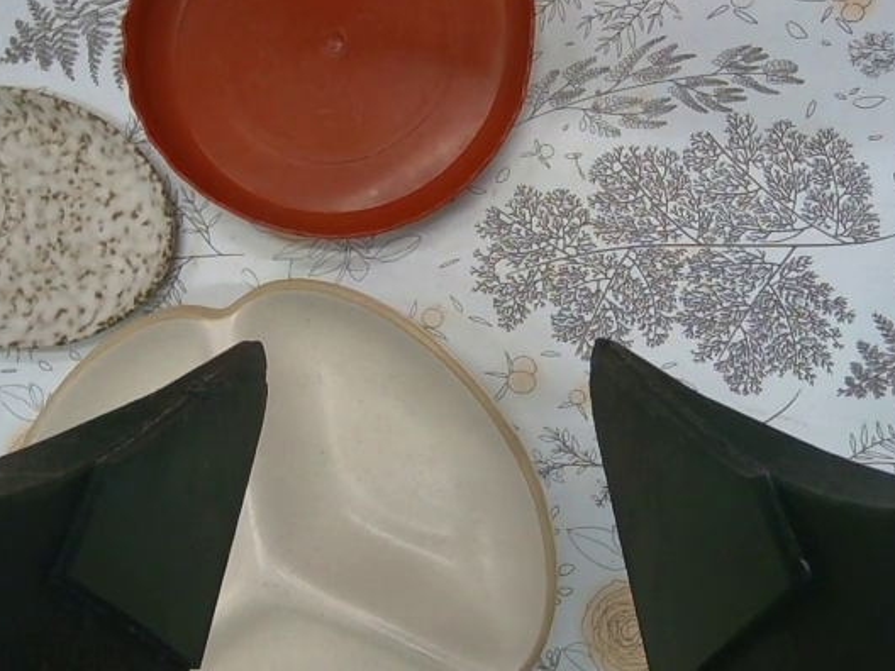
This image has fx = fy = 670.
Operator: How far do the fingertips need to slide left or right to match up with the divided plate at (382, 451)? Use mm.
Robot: left by 18mm
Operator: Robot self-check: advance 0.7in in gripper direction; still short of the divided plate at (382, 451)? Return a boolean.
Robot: true
